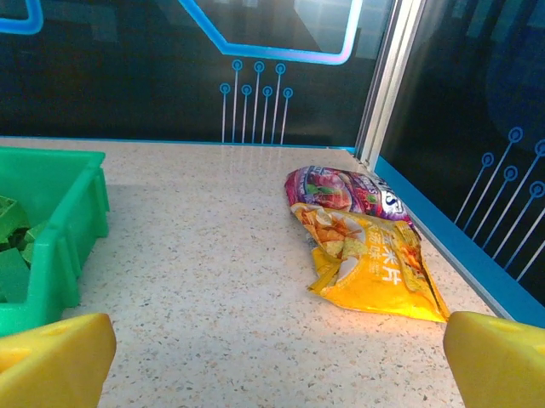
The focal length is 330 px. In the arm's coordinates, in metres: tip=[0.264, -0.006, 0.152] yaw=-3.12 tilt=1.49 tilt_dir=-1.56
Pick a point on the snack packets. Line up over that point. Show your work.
Snack packets: at (366, 246)
Where the gripper would land: below the picture
Gap right in the picture ≈ 0.092 m
Gap up in the picture ≈ 0.177 m
Picture right, in the arm's axes = (cos(yaw), sin(yaw)) = (cos(-3.12), sin(-3.12)) = (-1.000, -0.022)
Picture up, in the arm's axes = (-sin(yaw), cos(yaw)) = (0.022, -1.000)
Move = gap right * picture right + gap up * picture up = 0.092 * (-1.000, -0.022) + 0.177 * (0.022, -1.000) = (-0.088, -0.179) m
New position = tip + move = (0.264, -0.006) + (-0.088, -0.179) = (0.176, -0.185) m
Length of the move = sqrt((-0.088)^2 + (-0.179)^2) = 0.199 m
Lined up to begin with (within 0.02 m)? 0.199 >= 0.02, so no
